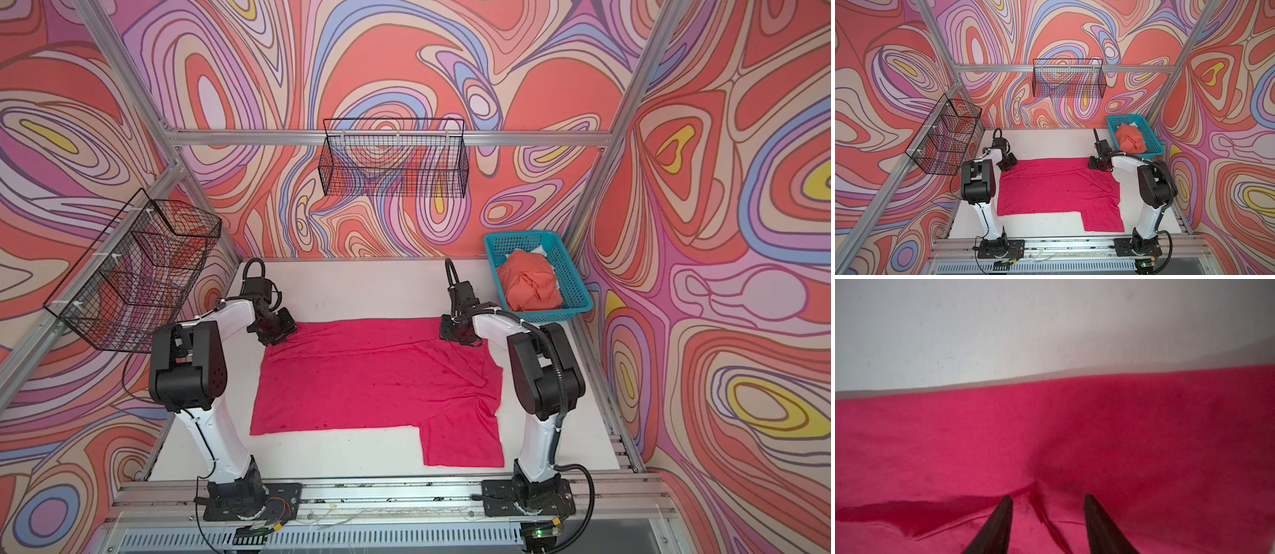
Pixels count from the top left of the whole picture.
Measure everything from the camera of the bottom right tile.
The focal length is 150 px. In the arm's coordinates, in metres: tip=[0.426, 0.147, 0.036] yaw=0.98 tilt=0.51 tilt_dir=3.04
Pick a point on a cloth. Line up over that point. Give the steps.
Cloth: at (1049, 426)
Where the gripper would land: (1052, 487)
Offset right in the picture ≈ -0.002 m
Offset up in the picture ≈ 0.042 m
Picture right, in the arm's axes = (cos(yaw), sin(yaw)) = (cos(0.98), sin(0.98)) = (0.557, 0.830)
Picture up, in the arm's axes = (-sin(yaw), cos(yaw)) = (-0.830, 0.557)
Move = offset right × picture right + offset up × picture up = -0.002 × (0.557, 0.830) + 0.042 × (-0.830, 0.557) = (-0.036, 0.022) m
Target = tip + move = (0.426, 0.147) + (-0.036, 0.022) = (0.390, 0.169) m
Distance to move = √((-0.036)² + 0.022²) = 0.042 m
Lined up before the move (within 0.02 m)? 0.042 ≥ 0.02, so no
